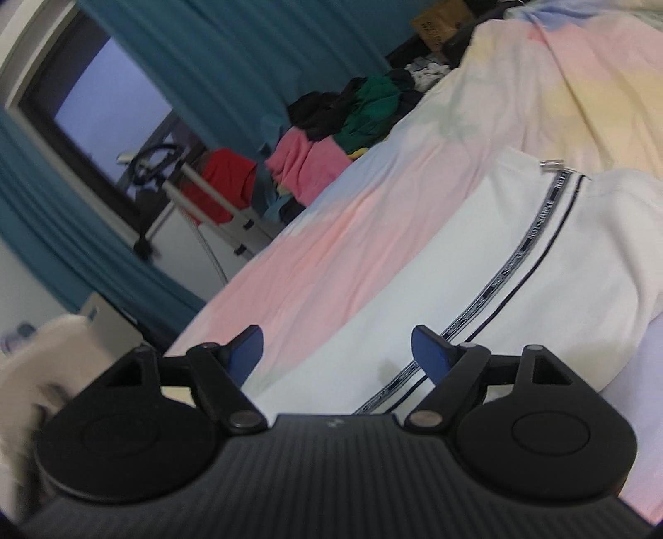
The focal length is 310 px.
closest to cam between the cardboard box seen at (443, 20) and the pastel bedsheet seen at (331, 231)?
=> The pastel bedsheet, it seems.
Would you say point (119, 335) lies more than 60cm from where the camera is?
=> yep
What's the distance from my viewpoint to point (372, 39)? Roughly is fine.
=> The depth is 136cm.
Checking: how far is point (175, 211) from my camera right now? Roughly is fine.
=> I'd estimate 165cm.
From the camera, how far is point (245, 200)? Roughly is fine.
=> Point (245, 200) sits about 132cm away.
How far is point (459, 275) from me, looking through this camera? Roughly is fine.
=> The depth is 26cm.
